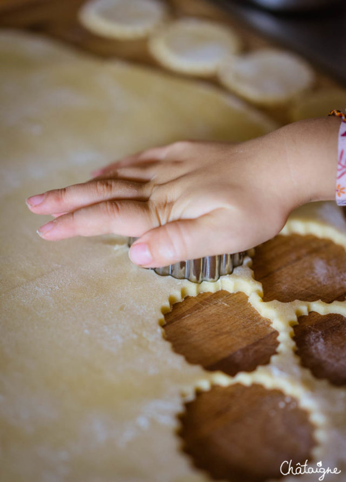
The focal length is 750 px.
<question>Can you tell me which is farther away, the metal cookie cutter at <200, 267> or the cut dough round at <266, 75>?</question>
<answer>cut dough round</answer>
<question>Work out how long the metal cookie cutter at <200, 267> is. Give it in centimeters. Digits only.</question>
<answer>5.4</answer>
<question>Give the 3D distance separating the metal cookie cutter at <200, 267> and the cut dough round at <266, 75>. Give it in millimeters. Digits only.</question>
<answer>201</answer>
